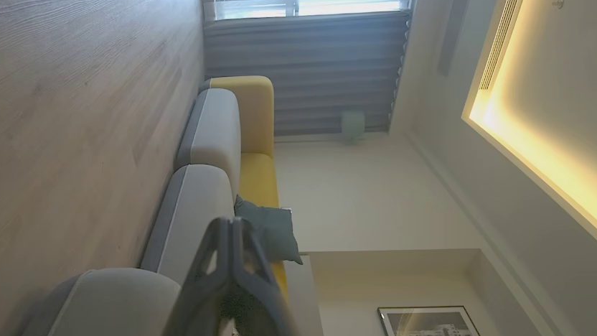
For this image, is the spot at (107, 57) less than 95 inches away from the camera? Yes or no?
Yes
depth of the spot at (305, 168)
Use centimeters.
About 343.2 centimeters
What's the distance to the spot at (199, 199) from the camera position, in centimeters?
About 156.5 centimeters
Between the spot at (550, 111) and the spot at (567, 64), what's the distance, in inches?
About 11.7 inches
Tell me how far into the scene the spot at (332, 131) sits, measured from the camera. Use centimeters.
About 388.0 centimeters
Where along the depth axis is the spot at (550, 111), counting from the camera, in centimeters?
About 249.4 centimeters
